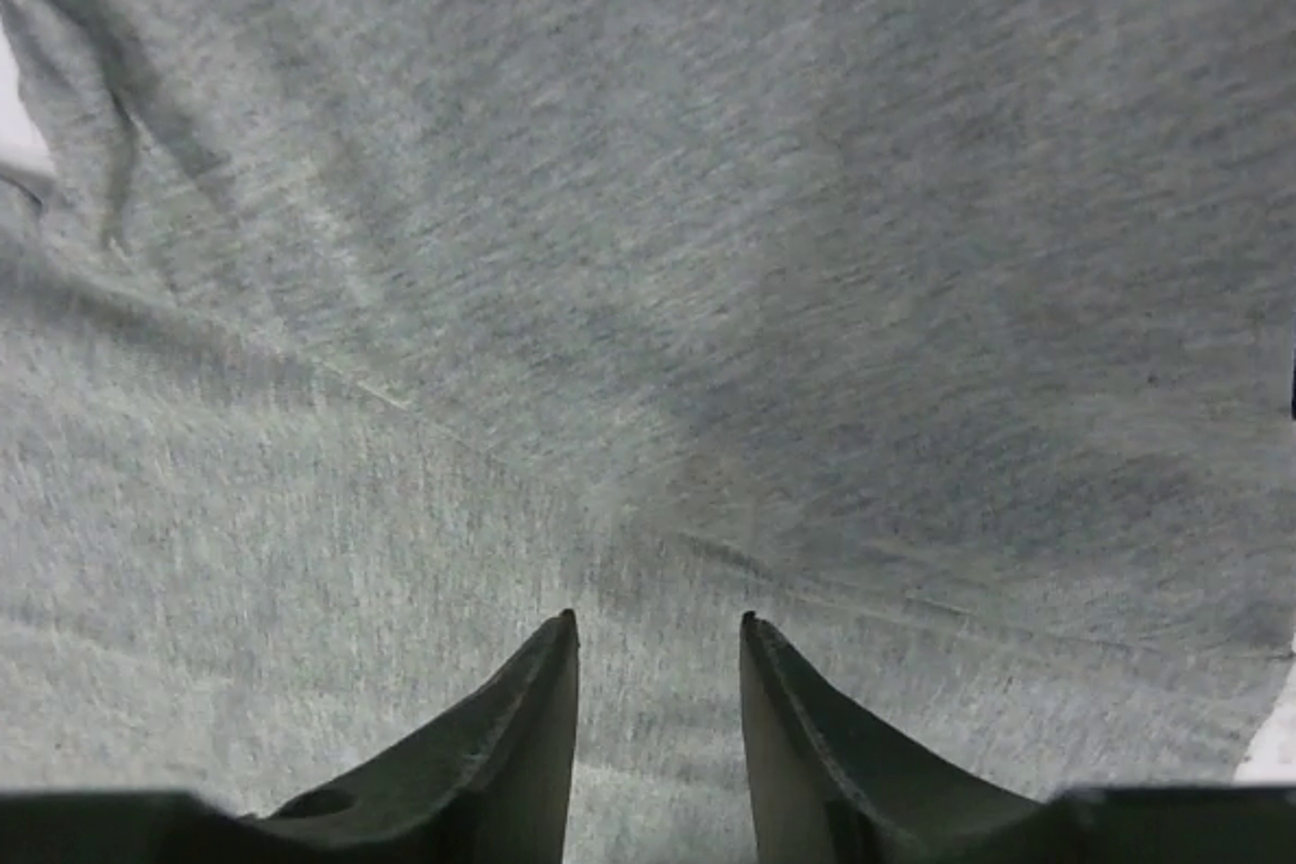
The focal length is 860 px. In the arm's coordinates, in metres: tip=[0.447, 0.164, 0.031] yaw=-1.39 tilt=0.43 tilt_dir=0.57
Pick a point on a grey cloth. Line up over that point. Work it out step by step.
Grey cloth: pixel (417, 324)
Going straight down, the gripper lands at: (670, 595)
Gap right in the picture ≈ -0.043 m
Gap up in the picture ≈ 0.050 m
Picture right, in the arm's axes = (cos(yaw), sin(yaw)) = (cos(-1.39), sin(-1.39)) = (0.180, -0.984)
Picture up, in the arm's axes = (-sin(yaw), cos(yaw)) = (0.984, 0.180)
Move = gap right × picture right + gap up × picture up = -0.043 × (0.180, -0.984) + 0.050 × (0.984, 0.180) = (0.041, 0.051) m
Target = tip + move = (0.447, 0.164) + (0.041, 0.051) = (0.488, 0.215) m
Length of the move = √(0.041² + 0.051²) = 0.065 m
Already lined up (within 0.02 m)? 0.065 ≥ 0.02, so no
